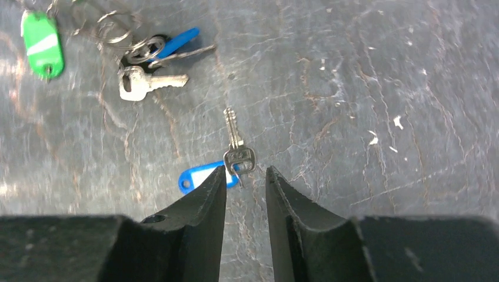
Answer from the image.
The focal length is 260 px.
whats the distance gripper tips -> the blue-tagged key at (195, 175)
I'd put it at 6.5 cm.
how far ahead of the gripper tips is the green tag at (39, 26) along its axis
It's 11.0 cm.
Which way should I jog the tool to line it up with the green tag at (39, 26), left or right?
Left, no doubt.
